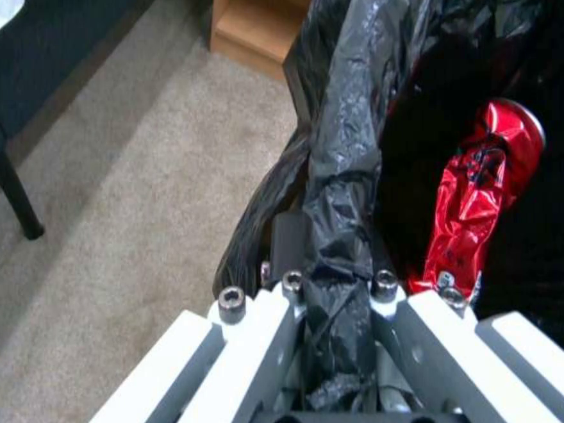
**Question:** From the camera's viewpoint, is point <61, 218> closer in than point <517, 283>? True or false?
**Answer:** False.

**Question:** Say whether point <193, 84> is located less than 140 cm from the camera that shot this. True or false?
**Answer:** True.

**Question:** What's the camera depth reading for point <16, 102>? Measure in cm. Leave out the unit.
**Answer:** 44.2

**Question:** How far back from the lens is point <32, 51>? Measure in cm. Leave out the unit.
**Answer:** 44.1

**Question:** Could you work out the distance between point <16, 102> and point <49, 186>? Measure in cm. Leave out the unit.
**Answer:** 23.0

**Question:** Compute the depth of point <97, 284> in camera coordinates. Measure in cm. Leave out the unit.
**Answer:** 57.8

